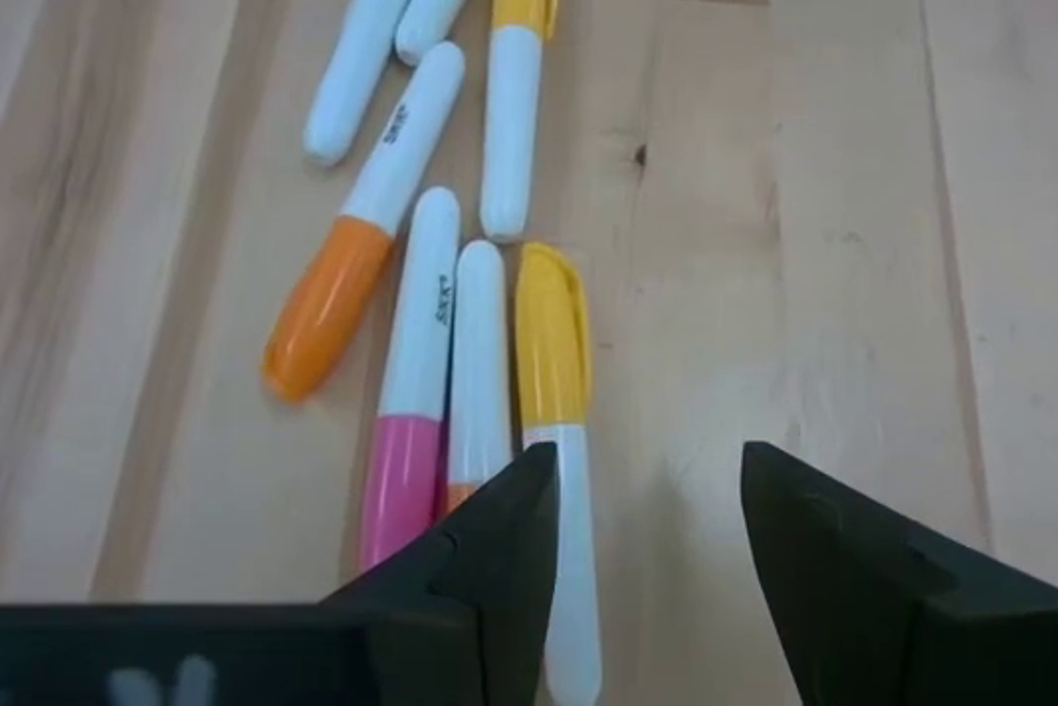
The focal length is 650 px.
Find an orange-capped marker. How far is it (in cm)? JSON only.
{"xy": [323, 310], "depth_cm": 12.6}
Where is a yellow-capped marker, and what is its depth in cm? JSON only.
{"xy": [553, 320], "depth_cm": 12.9}
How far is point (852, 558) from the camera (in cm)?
6.9
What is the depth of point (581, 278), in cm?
14.3
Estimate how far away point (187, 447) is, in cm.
12.5
